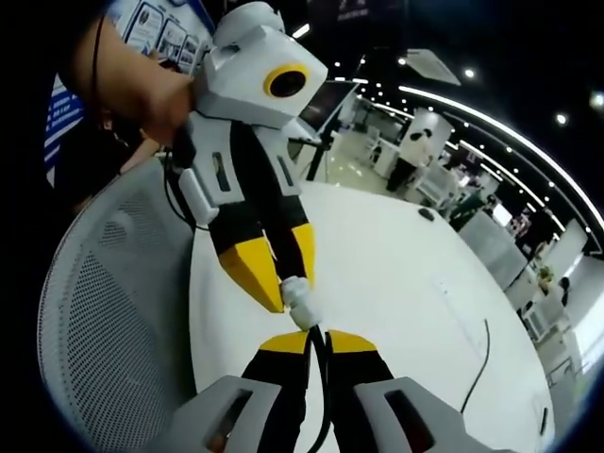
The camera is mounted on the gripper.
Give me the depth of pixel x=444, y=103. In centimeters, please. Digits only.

351.7

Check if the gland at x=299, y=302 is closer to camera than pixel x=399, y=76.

yes

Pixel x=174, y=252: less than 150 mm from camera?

no

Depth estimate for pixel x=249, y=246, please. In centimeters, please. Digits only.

10.3

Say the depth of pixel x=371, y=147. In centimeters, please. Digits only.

416.2

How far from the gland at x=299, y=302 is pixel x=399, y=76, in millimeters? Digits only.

5981

